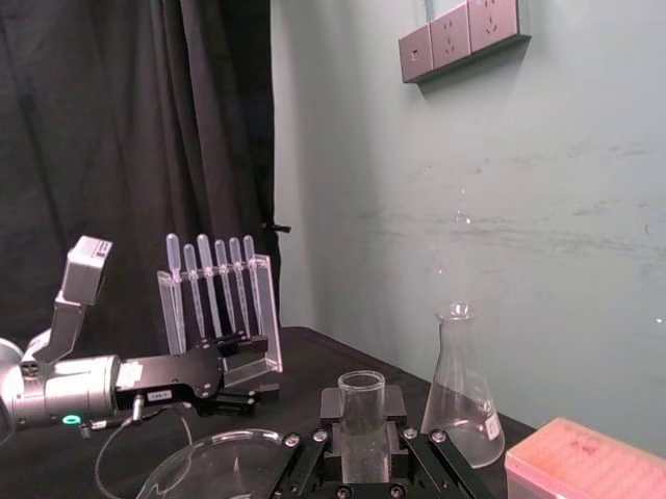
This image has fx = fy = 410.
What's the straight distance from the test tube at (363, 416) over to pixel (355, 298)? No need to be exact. 41 inches
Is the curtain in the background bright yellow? No, the curtain is dark in colour.
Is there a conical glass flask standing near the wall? Yes, there is.
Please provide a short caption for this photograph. Robotic grippers among laboratory equipment on a black table
